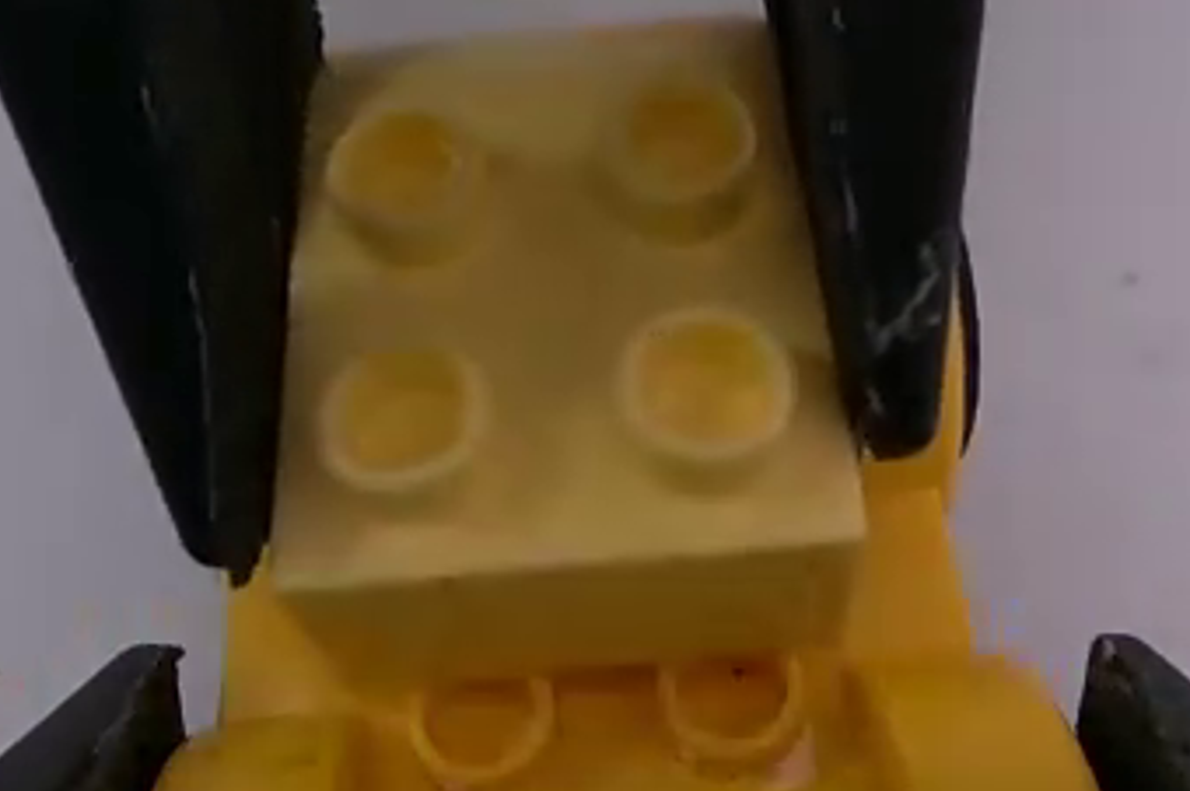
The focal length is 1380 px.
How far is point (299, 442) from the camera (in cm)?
7.8
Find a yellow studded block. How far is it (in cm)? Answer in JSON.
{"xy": [568, 442], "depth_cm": 7.8}
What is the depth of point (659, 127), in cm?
8.7
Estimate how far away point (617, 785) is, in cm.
8.4
